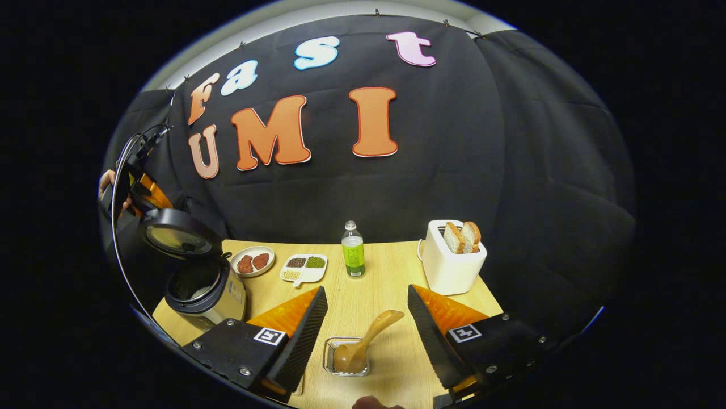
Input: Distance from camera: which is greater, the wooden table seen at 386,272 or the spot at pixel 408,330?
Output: wooden table seen at 386,272
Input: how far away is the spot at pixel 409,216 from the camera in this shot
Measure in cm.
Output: 69.3
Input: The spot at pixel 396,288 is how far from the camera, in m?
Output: 0.464
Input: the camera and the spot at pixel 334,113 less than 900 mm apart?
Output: yes
